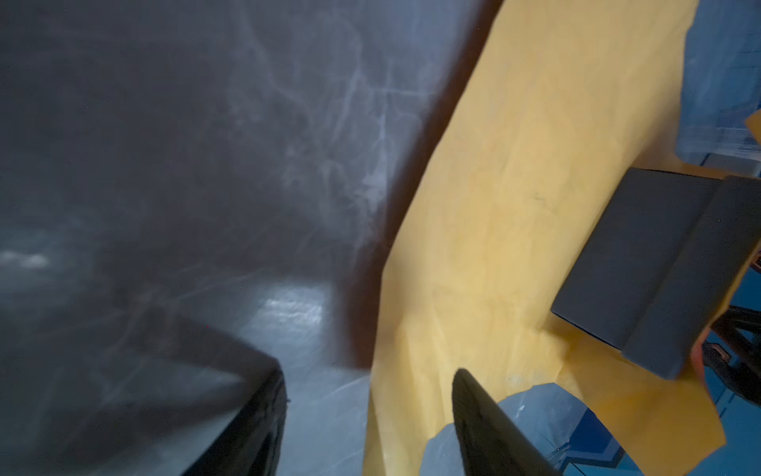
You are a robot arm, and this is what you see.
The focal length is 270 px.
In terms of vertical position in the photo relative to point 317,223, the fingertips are further down.
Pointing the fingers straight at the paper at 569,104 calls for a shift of 92 millimetres right and 82 millimetres up.
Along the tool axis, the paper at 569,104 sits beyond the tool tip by 74 millimetres.
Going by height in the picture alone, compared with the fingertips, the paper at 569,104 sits higher.
